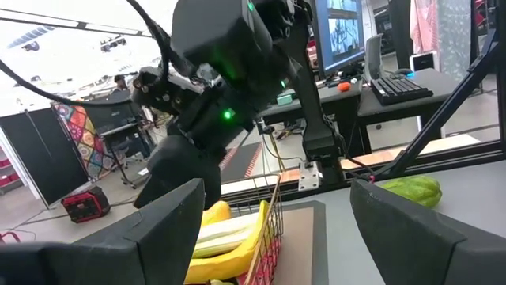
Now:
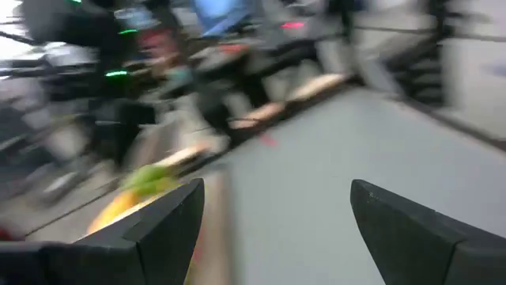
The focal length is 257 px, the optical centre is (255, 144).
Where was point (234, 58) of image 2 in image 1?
[346, 95]
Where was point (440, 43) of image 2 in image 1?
out of view
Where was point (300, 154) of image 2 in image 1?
hidden
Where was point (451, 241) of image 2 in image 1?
on the gripper
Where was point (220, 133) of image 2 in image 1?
[319, 167]
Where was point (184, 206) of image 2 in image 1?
on the gripper
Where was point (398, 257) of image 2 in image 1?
on the gripper
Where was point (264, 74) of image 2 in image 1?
[371, 119]
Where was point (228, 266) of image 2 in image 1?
out of view
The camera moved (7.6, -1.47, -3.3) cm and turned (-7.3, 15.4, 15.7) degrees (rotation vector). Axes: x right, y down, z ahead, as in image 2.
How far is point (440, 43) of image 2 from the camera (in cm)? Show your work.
Same point in image 1: out of view, so can't triangulate
Depth ~ 61.2 cm
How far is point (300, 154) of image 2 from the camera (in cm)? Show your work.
Same point in image 1: hidden, so can't triangulate
Depth ~ 53.4 cm
